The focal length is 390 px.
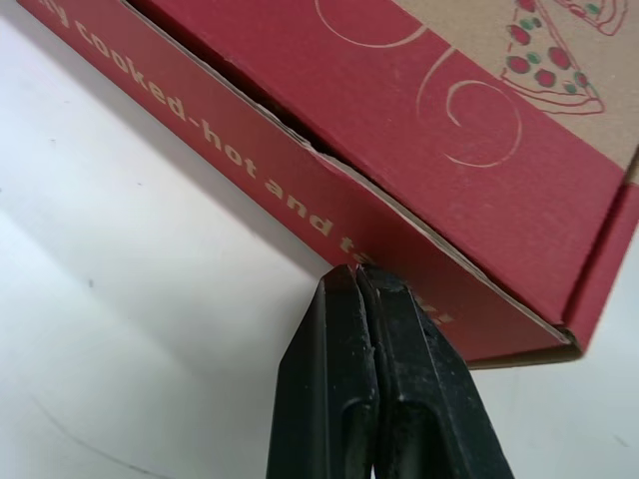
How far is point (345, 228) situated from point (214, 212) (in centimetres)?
5.1

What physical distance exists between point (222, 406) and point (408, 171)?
78mm

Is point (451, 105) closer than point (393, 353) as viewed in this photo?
No

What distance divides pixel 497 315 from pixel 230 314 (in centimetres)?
7.2

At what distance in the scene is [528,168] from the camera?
3.32 inches

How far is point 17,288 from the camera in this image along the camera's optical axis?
0.349ft

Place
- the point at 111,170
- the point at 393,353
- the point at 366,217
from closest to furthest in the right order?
the point at 393,353 → the point at 366,217 → the point at 111,170

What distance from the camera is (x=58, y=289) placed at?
0.108 metres

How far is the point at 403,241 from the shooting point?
82mm

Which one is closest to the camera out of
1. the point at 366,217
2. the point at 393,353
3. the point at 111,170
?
the point at 393,353

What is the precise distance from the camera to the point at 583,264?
3.07 inches

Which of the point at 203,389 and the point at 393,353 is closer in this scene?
the point at 393,353

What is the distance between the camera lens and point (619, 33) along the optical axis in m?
0.111

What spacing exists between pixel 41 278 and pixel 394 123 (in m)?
0.102

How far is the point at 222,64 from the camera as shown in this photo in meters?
0.082

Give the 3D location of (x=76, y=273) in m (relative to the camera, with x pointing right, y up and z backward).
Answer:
(-0.068, -0.009, -0.111)

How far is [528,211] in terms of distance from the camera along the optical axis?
0.266 feet

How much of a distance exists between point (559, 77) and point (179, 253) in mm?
113

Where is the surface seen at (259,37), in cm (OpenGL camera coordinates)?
(-1.3, 4.4, -8.4)

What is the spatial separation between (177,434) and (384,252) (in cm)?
7.1

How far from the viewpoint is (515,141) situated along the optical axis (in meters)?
0.086

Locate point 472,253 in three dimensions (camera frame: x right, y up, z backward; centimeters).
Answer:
(2.9, -0.2, -7.5)
